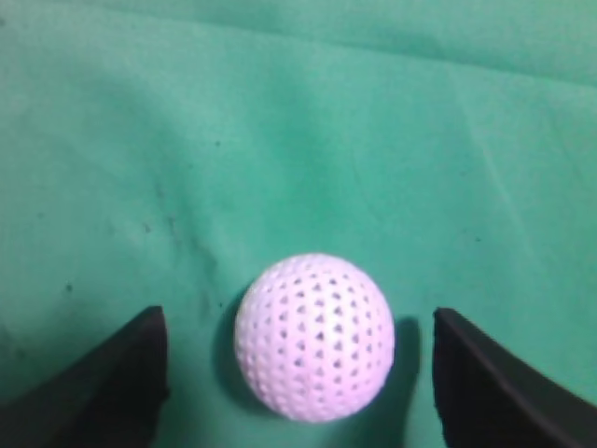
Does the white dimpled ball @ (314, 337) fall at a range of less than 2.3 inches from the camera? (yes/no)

no

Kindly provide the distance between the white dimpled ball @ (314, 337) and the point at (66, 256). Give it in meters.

The distance is about 0.081 meters.

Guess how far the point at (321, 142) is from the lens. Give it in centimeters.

Looks like 13.4 centimeters.

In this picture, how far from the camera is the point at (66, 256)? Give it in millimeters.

Around 136 millimeters.

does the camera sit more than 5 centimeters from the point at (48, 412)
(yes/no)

yes

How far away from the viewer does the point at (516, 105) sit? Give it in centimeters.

Maybe 13.5 centimeters.

